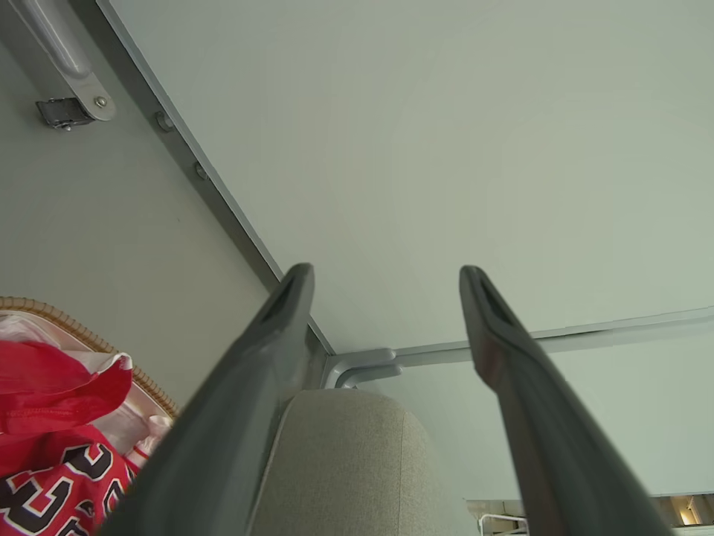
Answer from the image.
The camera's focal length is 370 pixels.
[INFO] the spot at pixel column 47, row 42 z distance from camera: 16in.
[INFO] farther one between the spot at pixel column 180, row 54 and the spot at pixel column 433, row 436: The spot at pixel column 433, row 436.
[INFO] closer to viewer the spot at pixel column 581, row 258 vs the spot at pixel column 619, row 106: The spot at pixel column 619, row 106.
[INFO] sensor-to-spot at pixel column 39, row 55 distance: 19in.
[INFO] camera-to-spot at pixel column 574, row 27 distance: 17in.
